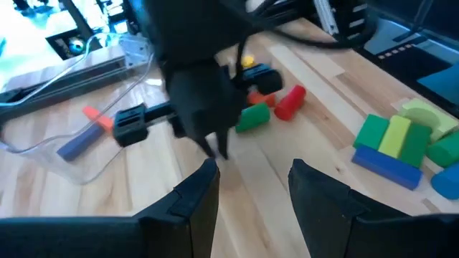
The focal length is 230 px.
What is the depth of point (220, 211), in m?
0.299
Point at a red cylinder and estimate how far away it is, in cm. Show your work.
Position in the image: (290, 103)
Edges: (279, 118), (302, 86)
Apparent size = √((302 - 279)² + (118 - 86)²) = 39 px
Actual size ≈ 6.7 cm
Depth = focal length · actual size / apparent size = 230 · 6.7 / 39 = 39.5 cm
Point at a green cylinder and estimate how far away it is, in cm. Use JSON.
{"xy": [255, 114], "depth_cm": 36.4}
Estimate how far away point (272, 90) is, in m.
0.249
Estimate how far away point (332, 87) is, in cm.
41.1
